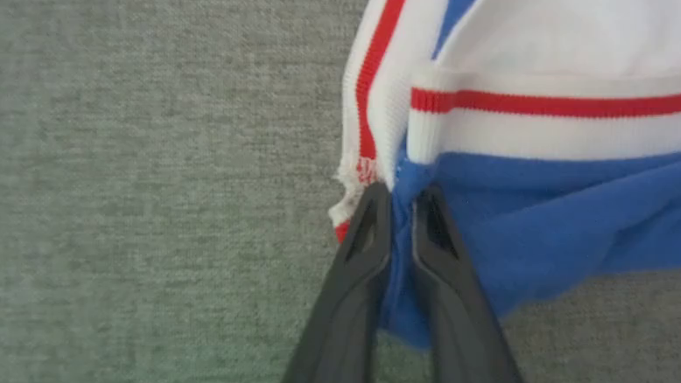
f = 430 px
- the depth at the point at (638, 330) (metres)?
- roughly 0.099m
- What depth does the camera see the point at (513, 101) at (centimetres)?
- roughly 9.0cm
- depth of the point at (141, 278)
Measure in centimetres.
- roughly 10.4cm
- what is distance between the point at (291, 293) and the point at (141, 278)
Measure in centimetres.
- roughly 3.2cm
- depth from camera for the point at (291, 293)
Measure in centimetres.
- roughly 10.2cm
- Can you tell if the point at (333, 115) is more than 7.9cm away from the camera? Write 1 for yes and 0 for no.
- 1
